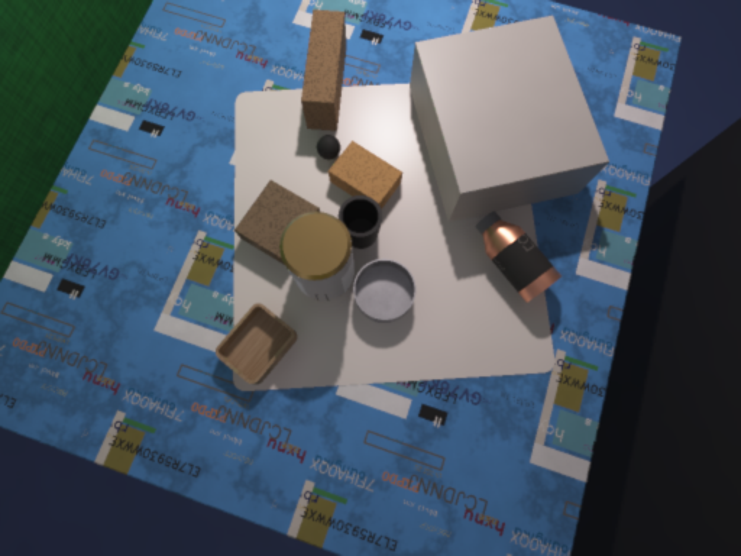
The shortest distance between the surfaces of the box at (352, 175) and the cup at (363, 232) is 0.010 m.
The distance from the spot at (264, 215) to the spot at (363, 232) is 0.124 m.
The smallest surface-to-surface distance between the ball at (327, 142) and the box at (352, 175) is 0.009 m.
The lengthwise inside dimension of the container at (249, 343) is 0.070 m.
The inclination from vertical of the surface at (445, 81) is 90°.
